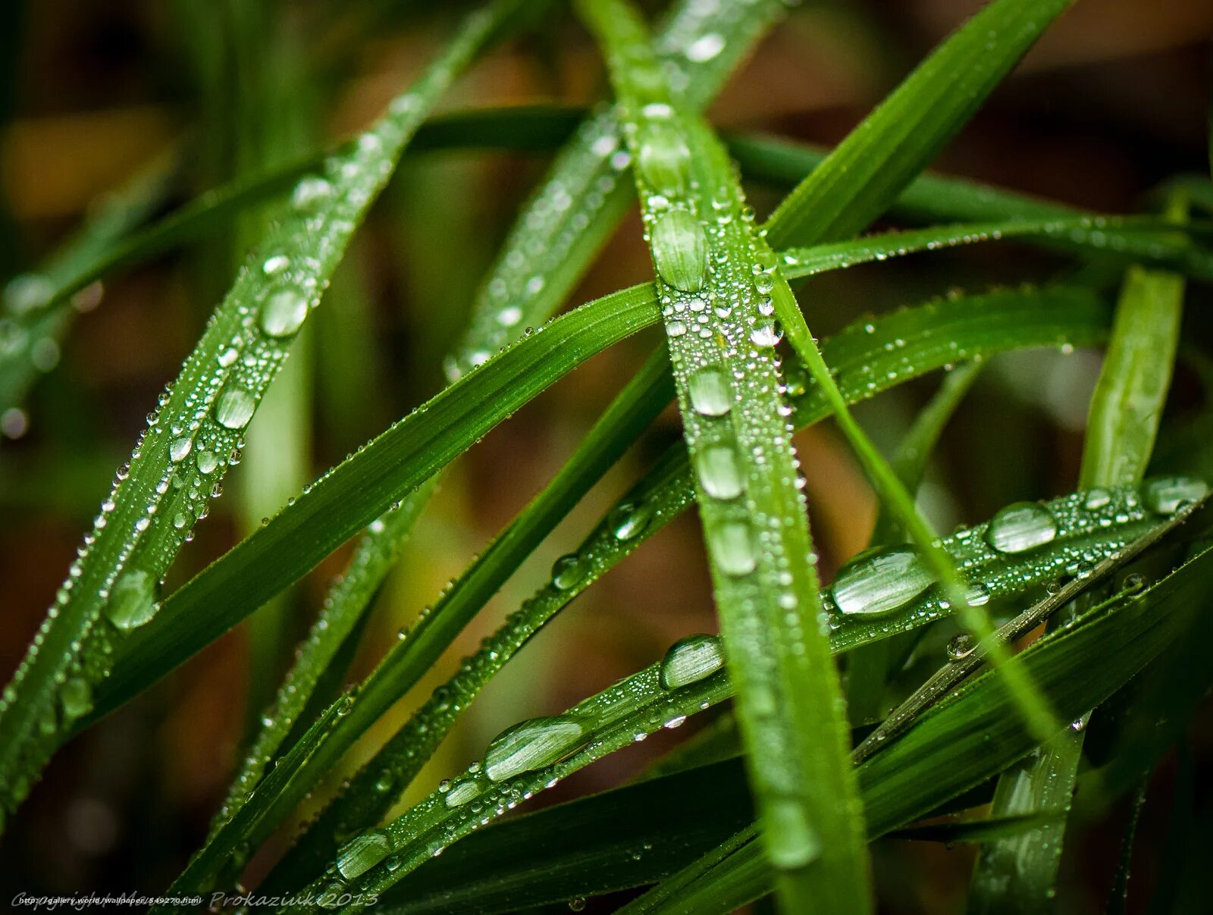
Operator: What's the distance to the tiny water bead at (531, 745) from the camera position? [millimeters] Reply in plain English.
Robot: Close to 44 millimetres.
